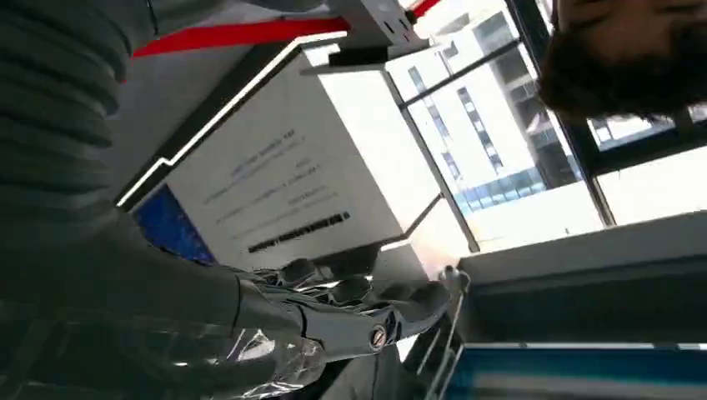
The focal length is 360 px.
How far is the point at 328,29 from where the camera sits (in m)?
0.954

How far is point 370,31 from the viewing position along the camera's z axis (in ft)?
3.145

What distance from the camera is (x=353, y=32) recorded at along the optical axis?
0.986m

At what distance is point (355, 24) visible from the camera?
965 millimetres
